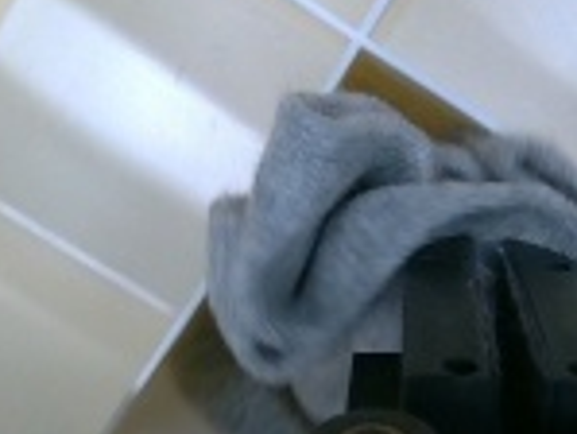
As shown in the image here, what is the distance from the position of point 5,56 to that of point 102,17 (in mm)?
19

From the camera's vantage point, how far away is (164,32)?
0.159 m

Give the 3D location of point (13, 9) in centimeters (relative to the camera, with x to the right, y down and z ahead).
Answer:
(-4.8, -3.6, 16.1)

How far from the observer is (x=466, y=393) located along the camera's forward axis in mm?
72

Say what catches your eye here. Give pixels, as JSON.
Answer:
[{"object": "crumpled grey sock", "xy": [342, 226]}]

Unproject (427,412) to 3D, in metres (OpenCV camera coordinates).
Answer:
(0.013, 0.018, 0.074)

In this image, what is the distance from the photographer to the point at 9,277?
152 mm

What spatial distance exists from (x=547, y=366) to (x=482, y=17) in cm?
9.6

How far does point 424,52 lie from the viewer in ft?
0.511

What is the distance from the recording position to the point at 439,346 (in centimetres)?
7.8

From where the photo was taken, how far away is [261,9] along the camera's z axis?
0.515ft

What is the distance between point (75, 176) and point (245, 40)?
0.132ft

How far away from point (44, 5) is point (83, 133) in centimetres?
2.3

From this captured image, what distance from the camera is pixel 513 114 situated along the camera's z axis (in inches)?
6.11

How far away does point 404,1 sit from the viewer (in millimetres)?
155
